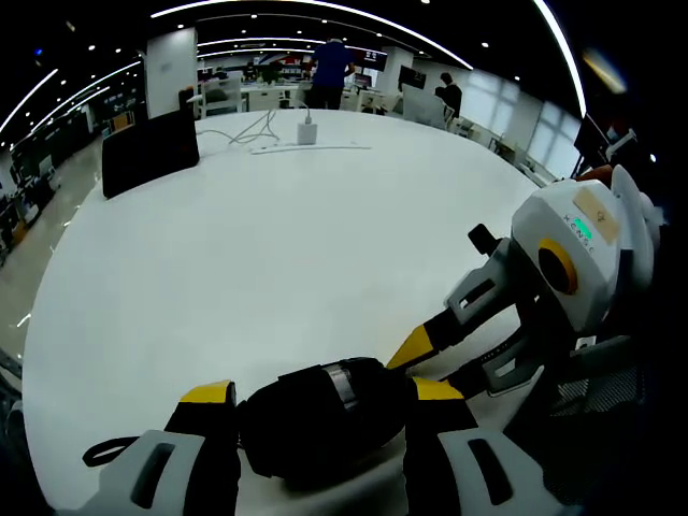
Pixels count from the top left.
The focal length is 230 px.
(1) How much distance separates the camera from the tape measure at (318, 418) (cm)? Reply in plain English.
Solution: The tape measure at (318, 418) appears at a camera distance of 7.1 cm.
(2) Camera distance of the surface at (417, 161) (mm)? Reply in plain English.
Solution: The distance between the lens and the surface at (417, 161) is 525 mm.
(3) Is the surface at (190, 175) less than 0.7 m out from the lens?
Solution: yes
